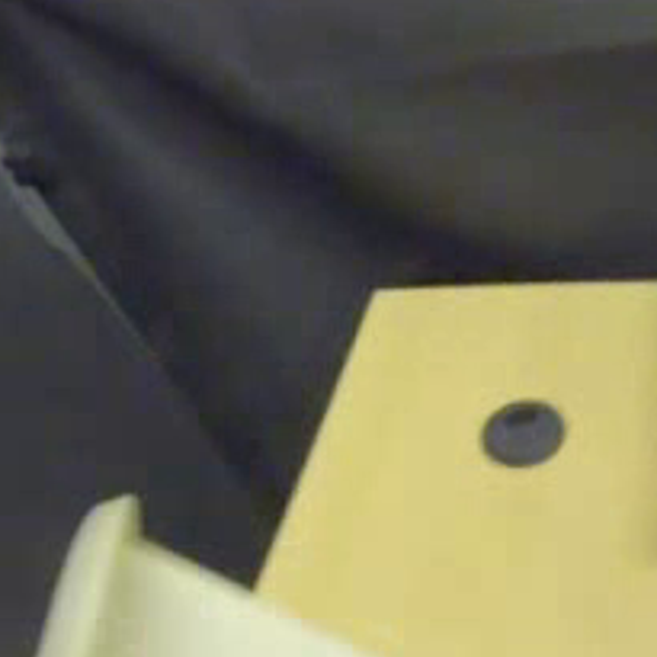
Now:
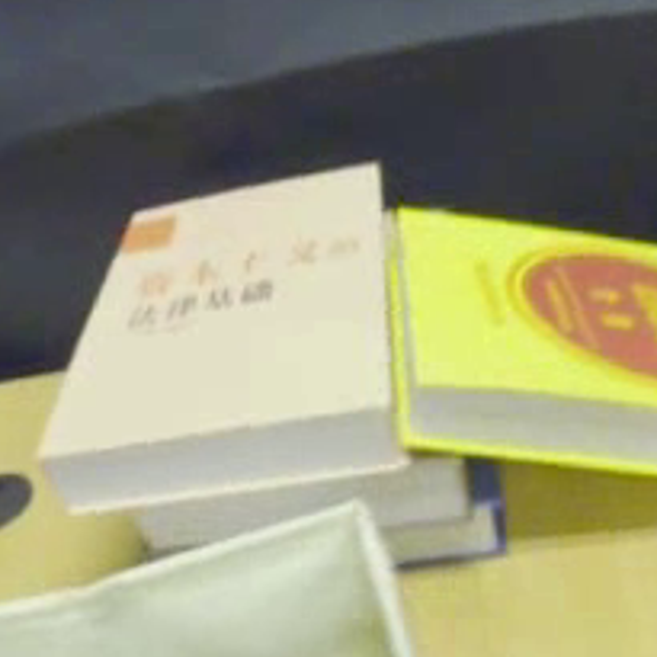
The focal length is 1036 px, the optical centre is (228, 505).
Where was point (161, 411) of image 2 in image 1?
out of view
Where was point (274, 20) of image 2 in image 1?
out of view
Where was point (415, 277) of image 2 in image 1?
out of view
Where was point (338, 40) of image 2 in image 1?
out of view
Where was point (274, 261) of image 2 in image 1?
out of view
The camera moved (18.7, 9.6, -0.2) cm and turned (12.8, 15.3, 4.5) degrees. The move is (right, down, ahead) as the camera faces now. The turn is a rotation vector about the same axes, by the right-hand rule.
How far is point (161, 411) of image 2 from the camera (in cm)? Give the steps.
In image 1: out of view, so can't triangulate
Depth by eye ≈ 47.1 cm
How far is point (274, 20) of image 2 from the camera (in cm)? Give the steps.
In image 1: out of view, so can't triangulate
Depth by eye ≈ 64.0 cm
